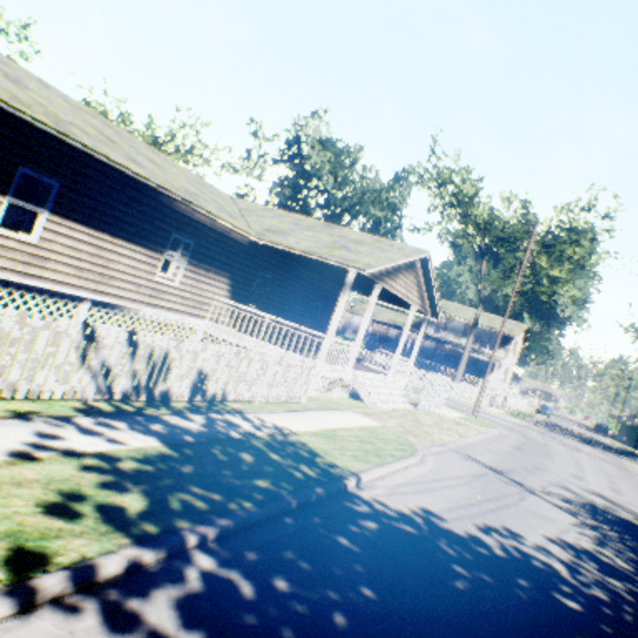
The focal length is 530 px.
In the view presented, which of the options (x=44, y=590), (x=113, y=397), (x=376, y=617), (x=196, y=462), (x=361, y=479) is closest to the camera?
(x=44, y=590)

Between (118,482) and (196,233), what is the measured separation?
43.3 ft

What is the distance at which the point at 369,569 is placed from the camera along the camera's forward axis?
6.13 m

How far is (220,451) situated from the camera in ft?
27.9

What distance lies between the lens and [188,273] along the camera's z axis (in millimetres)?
18735

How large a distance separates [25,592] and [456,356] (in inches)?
2375

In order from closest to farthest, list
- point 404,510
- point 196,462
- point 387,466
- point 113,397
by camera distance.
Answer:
point 196,462 < point 404,510 < point 113,397 < point 387,466

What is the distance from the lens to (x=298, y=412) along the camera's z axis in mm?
13691

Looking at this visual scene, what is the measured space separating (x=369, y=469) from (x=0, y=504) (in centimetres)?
647

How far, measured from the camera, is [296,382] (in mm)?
15117

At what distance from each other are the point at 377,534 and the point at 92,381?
17.1 feet

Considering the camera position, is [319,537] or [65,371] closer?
[319,537]

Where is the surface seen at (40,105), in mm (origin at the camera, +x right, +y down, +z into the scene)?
(-6381, -5007, 13480)

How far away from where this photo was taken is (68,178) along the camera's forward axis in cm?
1423

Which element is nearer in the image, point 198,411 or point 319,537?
point 319,537

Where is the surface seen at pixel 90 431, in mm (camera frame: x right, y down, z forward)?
(-2971, 1493, 7658)

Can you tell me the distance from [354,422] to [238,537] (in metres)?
9.07

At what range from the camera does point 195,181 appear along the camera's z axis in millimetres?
21704

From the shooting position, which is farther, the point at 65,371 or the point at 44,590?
the point at 65,371

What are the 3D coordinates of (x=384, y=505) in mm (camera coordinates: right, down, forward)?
(1109, 3046, 8645)

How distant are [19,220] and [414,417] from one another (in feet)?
60.2

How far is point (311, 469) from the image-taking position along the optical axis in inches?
355

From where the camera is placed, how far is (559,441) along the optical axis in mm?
34181
